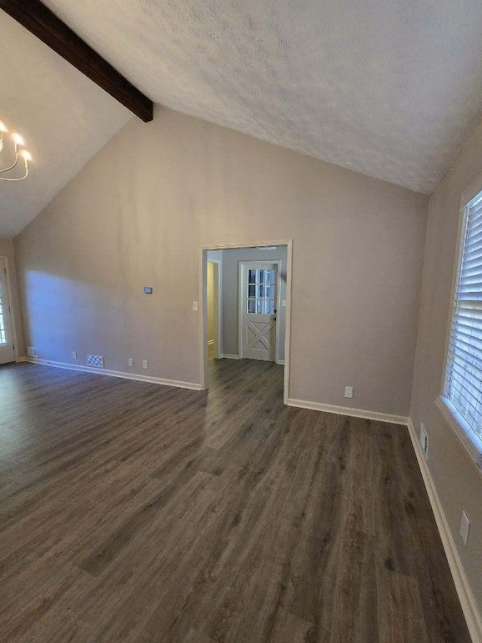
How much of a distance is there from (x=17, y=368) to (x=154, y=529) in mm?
5025

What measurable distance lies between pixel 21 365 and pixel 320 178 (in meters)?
5.97

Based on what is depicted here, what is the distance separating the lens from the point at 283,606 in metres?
1.25

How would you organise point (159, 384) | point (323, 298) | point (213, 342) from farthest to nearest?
point (213, 342)
point (159, 384)
point (323, 298)

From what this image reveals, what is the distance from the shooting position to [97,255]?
463cm

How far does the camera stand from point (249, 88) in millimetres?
2127

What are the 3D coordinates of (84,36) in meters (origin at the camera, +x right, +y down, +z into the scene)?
(-1.49, -2.72, 2.88)

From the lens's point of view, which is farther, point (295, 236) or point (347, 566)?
point (295, 236)

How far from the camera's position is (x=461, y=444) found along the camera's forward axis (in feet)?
4.89

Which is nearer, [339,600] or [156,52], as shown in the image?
[339,600]

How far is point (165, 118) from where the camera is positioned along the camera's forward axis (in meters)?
3.89

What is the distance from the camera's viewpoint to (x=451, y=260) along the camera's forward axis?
1.99 m

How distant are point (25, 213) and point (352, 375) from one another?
5.76m

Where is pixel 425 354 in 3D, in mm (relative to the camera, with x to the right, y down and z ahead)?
(1657, 295, 2498)

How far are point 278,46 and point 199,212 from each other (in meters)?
2.40

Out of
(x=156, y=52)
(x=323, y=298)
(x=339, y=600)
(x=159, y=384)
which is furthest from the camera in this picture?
(x=159, y=384)

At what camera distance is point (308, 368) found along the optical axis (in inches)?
135

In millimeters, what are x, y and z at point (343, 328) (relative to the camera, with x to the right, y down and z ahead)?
(1177, 82, 3211)

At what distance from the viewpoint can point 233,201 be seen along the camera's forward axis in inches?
142

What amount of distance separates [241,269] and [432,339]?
396cm

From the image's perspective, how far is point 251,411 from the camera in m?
3.38

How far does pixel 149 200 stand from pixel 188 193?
0.63 meters
